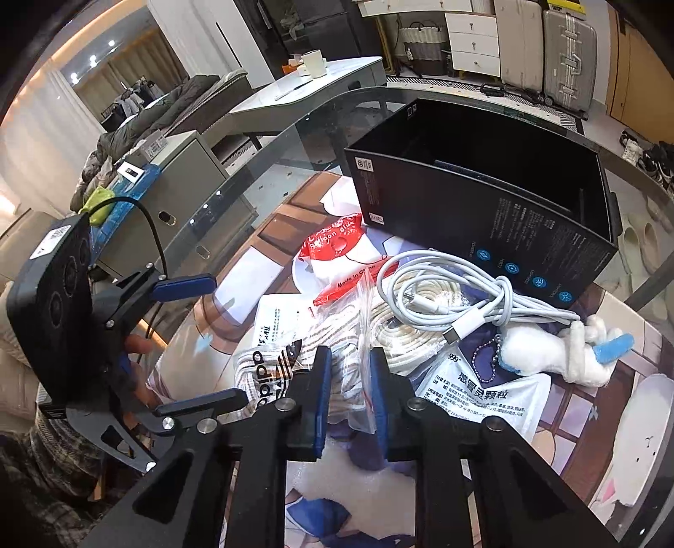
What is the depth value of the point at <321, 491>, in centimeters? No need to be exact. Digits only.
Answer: 13
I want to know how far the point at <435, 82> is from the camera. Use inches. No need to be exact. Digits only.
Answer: 50
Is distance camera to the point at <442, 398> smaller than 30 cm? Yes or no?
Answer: yes
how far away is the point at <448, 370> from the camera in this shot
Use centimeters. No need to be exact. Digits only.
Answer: 13
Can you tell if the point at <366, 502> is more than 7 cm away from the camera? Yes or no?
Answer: yes
